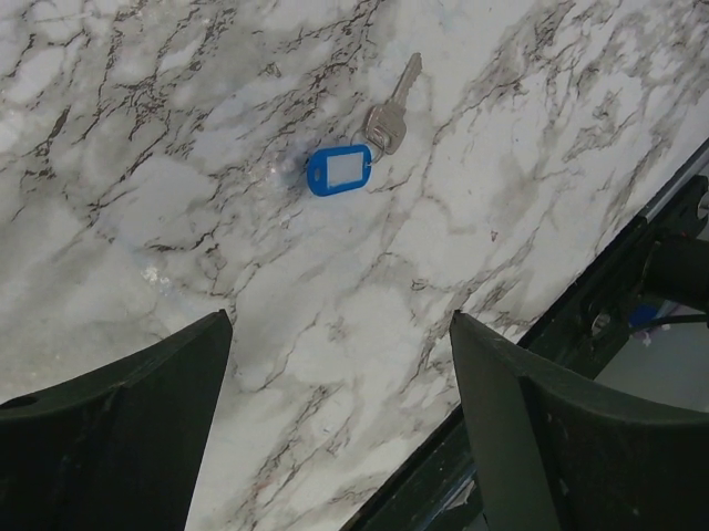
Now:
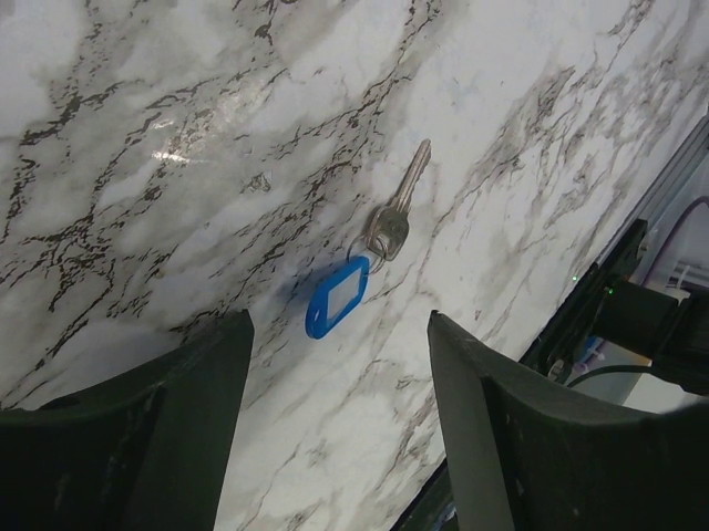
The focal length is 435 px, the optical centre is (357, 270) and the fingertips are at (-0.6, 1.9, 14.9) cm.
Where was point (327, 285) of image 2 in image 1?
[325, 152]
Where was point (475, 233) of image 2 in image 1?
[480, 150]
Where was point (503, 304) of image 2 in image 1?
[524, 233]
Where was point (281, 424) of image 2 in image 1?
[301, 288]
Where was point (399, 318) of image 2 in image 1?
[407, 216]
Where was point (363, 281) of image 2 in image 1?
[366, 170]
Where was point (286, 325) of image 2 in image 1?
[300, 195]
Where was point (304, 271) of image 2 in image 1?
[312, 150]
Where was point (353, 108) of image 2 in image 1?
[346, 19]
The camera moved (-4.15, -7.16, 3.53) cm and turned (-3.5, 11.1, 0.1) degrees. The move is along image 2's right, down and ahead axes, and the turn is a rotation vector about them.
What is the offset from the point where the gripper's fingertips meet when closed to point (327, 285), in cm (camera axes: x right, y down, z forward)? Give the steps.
Match in image 1: (325, 152)
Lens distortion: small
Without the rotation = (325, 152) rotated by (3.5, -11.1, -0.1) degrees = (236, 118)
Parallax in y = 118 - 285 = -167 px
Pixels from centre = 118 - 270 = -152 px
Depth = (focal length * move down - pixels from centre * move ahead) / parallax = (435 * (-7.16) - (-152) * 3.53) / (-167) = (-3114.6 - (-536.56)) / (-167) = -2578.04 / (-167) = 15.4 cm
Right of the camera = (x - centre x) * depth / focal length = (327 - 357) * 15.4 / 435 = -1.1 cm
Down from the camera = (y - centre y) * depth / focal length = (285 - 270) * 15.4 / 435 = 0.5 cm
From the fingertips = (right, down, depth) - fingertips = (-1.1, 0.5, 15.4) - (-0.6, 1.9, 14.9) = (-0.5, -1.4, 0.5) cm
Between the fingers? maybe
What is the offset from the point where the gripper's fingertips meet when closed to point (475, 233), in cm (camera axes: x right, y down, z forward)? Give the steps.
Match in image 1: (480, 150)
Lens distortion: small
Without the rotation = (480, 150) rotated by (3.5, -11.1, -0.1) degrees = (394, 125)
Parallax in y = 125 - 233 = -108 px
Pixels from centre = 125 - 270 = -145 px
Depth = (focal length * move down - pixels from centre * move ahead) / parallax = (435 * (-7.16) - (-145) * 3.53) / (-108) = (-3114.6 - (-511.85)) / (-108) = -2602.75 / (-108) = 24.1 cm
Right of the camera = (x - centre x) * depth / focal length = (475 - 357) * 24.1 / 435 = 6.5 cm
Down from the camera = (y - centre y) * depth / focal length = (233 - 270) * 24.1 / 435 = -2.0 cm
From the fingertips = (right, down, depth) - fingertips = (6.5, -2.0, 24.1) - (-0.6, 1.9, 14.9) = (7.1, -3.9, 9.2) cm
Between the fingers? no
